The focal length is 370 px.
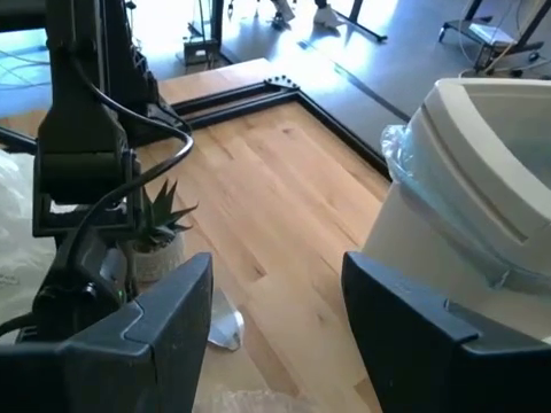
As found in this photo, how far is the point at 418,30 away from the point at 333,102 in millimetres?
1596

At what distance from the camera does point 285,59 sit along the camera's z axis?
2669mm

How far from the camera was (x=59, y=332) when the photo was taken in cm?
24.9

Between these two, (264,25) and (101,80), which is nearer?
(101,80)

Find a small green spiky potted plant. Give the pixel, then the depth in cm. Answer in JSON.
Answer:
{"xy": [155, 230], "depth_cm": 44.5}

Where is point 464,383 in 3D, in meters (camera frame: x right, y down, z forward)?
(0.029, 0.027, 0.060)

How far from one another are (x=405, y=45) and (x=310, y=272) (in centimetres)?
310.1

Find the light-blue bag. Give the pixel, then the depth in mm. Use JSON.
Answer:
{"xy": [402, 149], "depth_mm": 345}

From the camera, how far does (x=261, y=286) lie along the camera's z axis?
0.524 m

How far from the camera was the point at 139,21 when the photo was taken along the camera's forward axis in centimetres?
260.5

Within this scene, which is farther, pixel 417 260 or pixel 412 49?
pixel 412 49

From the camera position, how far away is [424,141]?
32.1cm

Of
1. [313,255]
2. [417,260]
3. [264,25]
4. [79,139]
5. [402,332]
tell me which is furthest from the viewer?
[264,25]

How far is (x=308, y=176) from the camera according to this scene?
0.691 meters

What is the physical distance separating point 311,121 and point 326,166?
0.463ft

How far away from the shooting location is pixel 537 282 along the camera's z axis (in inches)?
9.96

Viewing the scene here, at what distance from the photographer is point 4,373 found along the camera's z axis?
3.2cm

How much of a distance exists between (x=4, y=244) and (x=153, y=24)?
2.680 m

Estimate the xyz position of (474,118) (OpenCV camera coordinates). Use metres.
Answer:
(0.153, -0.068, 0.298)
